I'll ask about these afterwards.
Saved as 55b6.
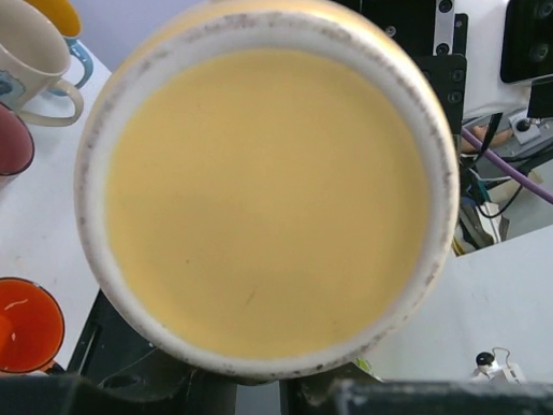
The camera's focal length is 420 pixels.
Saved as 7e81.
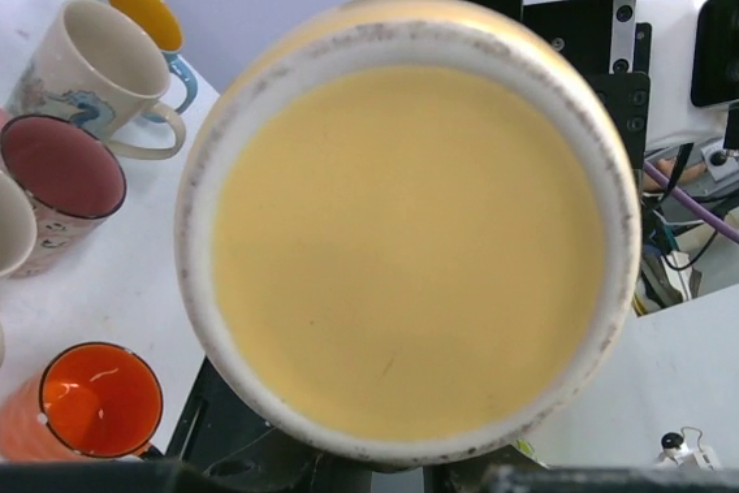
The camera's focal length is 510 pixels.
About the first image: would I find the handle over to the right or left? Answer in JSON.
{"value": "left"}
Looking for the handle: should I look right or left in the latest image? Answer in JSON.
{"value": "left"}
